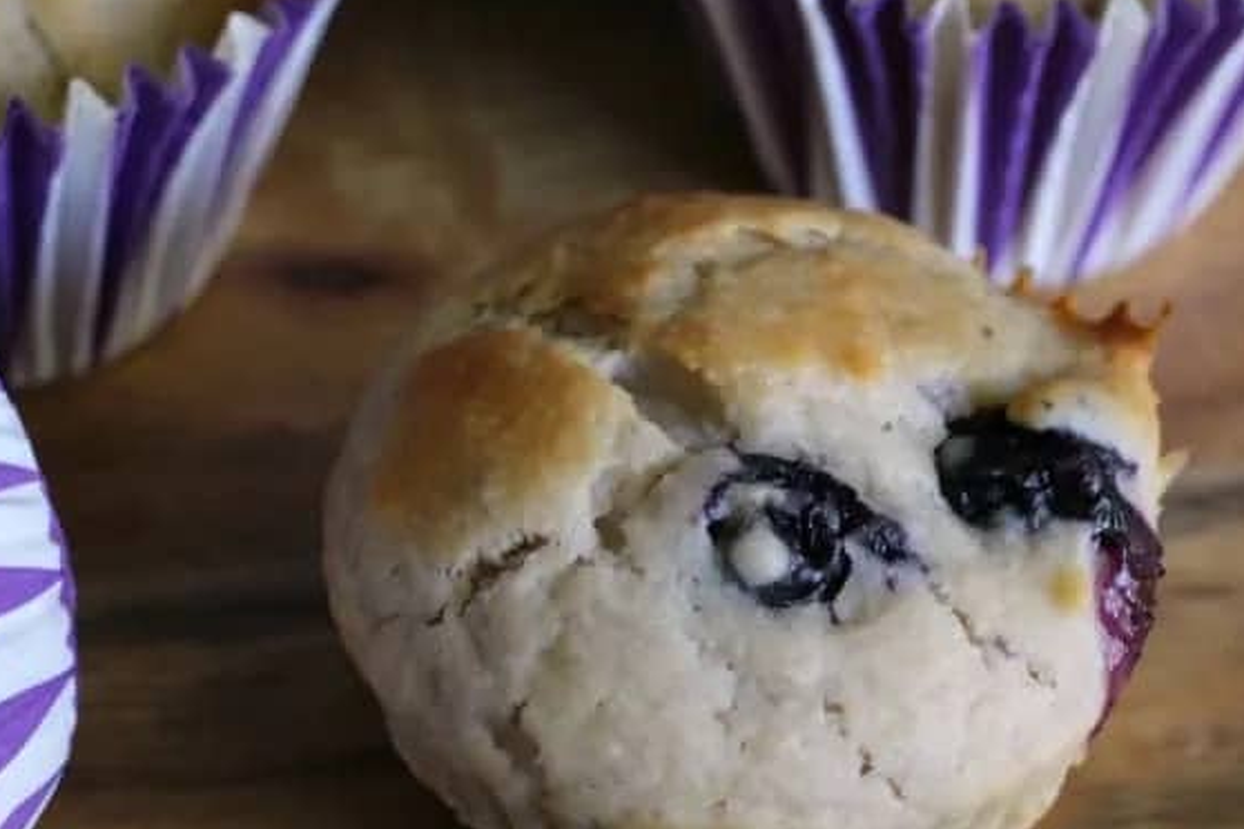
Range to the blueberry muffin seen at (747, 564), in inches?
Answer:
11.4 inches
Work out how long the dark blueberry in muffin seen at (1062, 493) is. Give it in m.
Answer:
0.023 metres
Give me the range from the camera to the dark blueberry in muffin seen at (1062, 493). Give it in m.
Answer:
0.297 metres
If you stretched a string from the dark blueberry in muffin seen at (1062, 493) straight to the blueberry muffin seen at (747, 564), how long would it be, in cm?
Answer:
2.7 centimetres
